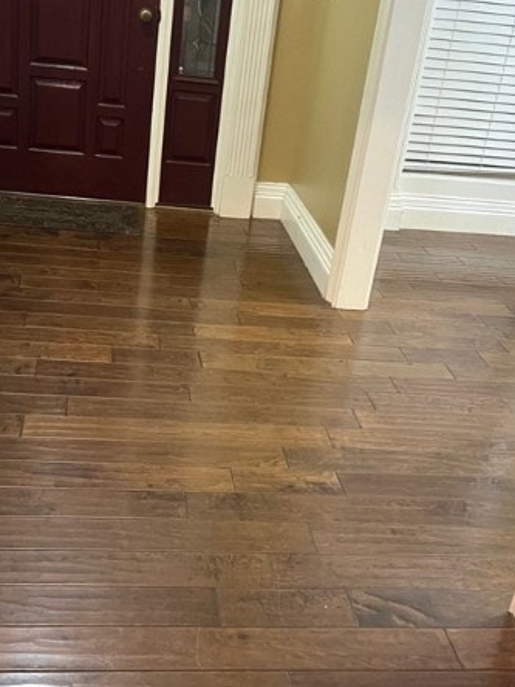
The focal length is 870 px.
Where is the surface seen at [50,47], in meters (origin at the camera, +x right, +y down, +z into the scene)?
(-0.96, -1.37, 4.04)

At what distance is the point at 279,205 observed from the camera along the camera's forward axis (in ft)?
14.4

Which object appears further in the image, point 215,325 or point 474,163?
point 474,163

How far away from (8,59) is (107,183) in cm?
73

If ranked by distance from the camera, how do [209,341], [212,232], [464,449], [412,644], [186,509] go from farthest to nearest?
[212,232] → [209,341] → [464,449] → [186,509] → [412,644]

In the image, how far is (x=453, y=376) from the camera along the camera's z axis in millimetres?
2977

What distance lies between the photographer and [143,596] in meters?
1.80

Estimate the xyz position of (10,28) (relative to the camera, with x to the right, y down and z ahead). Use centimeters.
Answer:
(-113, -144, 397)

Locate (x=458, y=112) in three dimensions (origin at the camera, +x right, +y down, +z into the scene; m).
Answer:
(0.99, -1.14, 4.39)

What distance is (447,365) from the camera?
10.0 ft

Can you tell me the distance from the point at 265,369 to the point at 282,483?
67 centimetres

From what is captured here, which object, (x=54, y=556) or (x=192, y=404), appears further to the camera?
(x=192, y=404)

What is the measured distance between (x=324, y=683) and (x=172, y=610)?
13.4 inches

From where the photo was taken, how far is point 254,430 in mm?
2497

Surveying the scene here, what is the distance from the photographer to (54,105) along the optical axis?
4.15 m

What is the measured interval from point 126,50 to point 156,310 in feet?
5.04

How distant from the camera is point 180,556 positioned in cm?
193

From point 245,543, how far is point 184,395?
0.73m

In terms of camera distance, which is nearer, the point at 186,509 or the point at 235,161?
the point at 186,509

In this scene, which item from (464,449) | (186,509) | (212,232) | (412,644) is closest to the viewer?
(412,644)

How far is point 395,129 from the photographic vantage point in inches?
122

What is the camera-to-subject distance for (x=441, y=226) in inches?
179

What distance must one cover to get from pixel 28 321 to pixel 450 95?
8.15 ft
